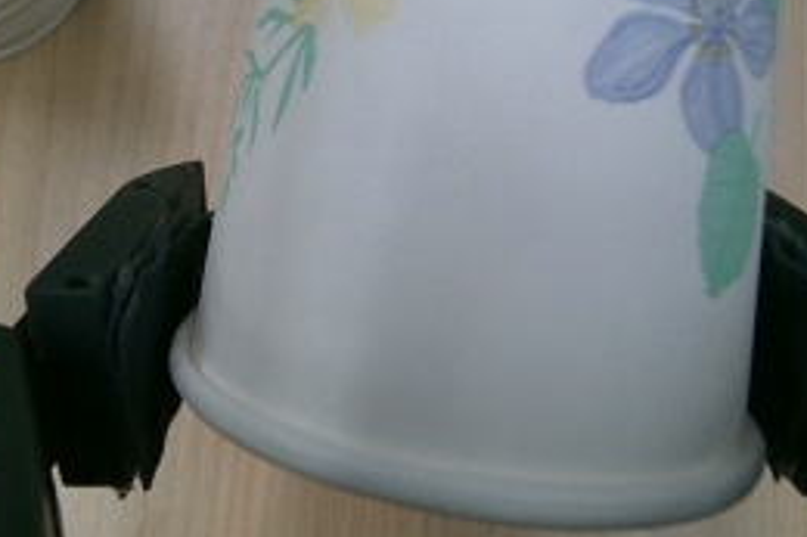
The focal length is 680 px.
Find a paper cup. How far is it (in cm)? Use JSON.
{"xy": [464, 342], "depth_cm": 6.1}
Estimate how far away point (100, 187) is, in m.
0.174
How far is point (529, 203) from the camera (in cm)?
6.0
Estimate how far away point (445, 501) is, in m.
0.061
